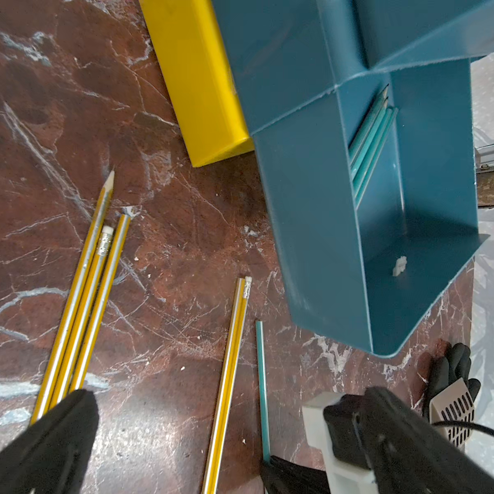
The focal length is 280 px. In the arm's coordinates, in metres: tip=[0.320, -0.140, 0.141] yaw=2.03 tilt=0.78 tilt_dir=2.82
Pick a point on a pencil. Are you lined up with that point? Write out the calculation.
Pencil: at (105, 194)
Going straight down, the gripper lands at: (127, 329)
Gap right in the image ≈ -0.018 m
Gap up in the image ≈ 0.089 m
Image right, in the arm's axes = (cos(yaw), sin(yaw)) = (cos(2.03), sin(2.03)) = (-0.443, 0.896)
Image up, in the arm's axes = (-sin(yaw), cos(yaw)) = (-0.896, -0.443)
Move = gap right × image right + gap up × image up = -0.018 × (-0.443, 0.896) + 0.089 × (-0.896, -0.443) = (-0.072, -0.056) m
Target = tip + move = (0.320, -0.140) + (-0.072, -0.056) = (0.248, -0.196) m
Distance to move = √((-0.072)² + (-0.056)²) = 0.091 m
Lined up (within 0.02 m)? 0.091 ≥ 0.02, so no
